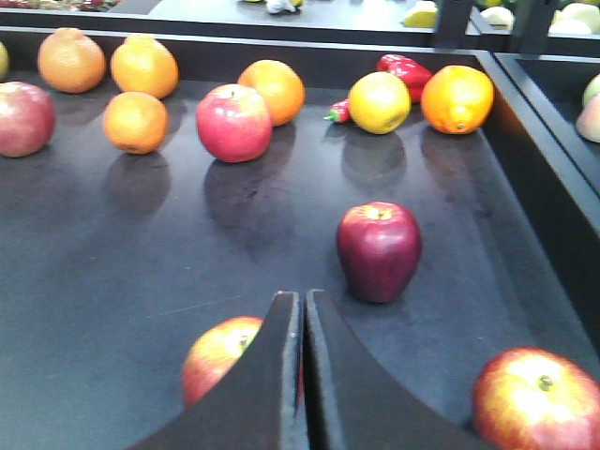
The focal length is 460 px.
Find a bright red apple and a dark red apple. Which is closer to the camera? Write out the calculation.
Bright red apple: at (380, 246), depth: about 37.7 cm
Dark red apple: at (28, 112), depth: about 57.7 cm
Depths: 37.7 < 57.7
Closer to the camera: bright red apple
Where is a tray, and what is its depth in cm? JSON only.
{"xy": [129, 253], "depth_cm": 46.7}
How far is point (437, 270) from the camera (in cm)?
45.9
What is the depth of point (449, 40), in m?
0.785
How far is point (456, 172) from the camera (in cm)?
60.3
